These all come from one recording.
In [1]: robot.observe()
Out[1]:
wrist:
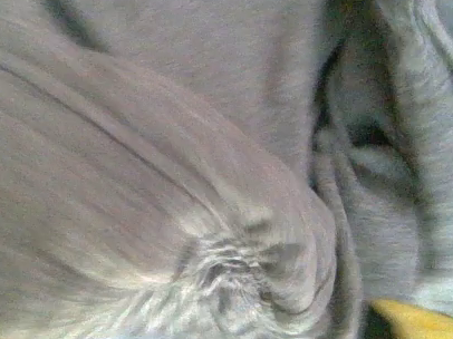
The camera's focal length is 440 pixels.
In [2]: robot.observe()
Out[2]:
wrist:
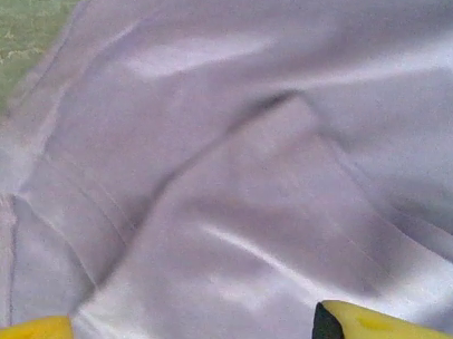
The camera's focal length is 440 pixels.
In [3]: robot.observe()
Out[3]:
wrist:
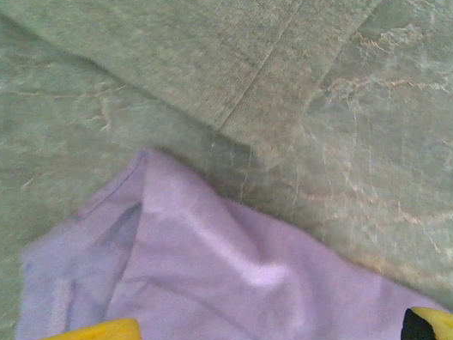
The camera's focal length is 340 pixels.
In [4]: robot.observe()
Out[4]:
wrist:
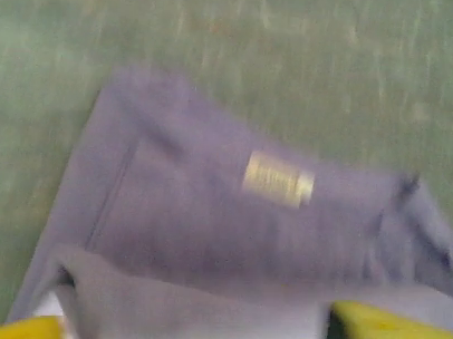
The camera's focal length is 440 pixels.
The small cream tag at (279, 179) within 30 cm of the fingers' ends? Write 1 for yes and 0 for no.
1

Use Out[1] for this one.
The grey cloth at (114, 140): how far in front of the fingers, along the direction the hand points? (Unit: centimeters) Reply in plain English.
Around 5.5 cm to go.

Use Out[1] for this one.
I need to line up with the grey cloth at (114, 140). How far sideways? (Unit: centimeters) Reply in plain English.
2.4 cm to the left, more or less.

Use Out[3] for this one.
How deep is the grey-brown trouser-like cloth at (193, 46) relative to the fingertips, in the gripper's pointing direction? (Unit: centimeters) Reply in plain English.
5.2 cm.

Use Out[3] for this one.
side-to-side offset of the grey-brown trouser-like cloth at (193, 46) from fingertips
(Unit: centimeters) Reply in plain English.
2.6 cm to the left or so.

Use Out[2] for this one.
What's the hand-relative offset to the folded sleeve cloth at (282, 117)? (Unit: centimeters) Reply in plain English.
You'd move 3.3 cm to the right, 1.6 cm up and 8.6 cm forward.

